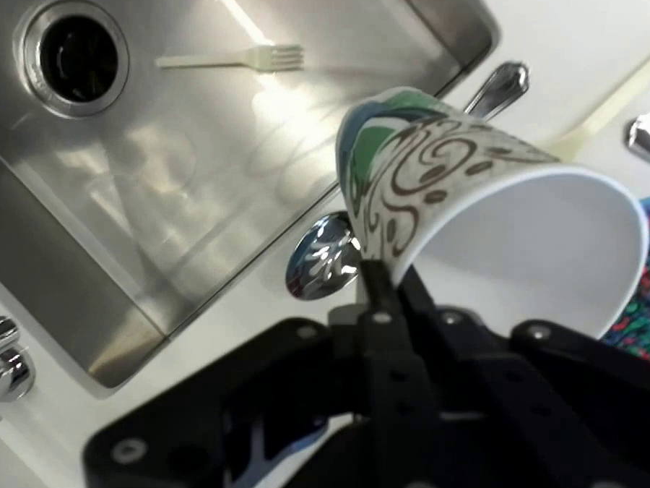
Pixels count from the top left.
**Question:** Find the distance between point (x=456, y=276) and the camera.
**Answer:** Approximately 22.2 cm

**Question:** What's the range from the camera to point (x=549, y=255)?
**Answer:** Approximately 20.2 cm

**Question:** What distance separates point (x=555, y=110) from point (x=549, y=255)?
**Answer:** Approximately 20.7 cm

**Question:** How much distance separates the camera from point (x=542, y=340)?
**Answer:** Approximately 12.1 cm

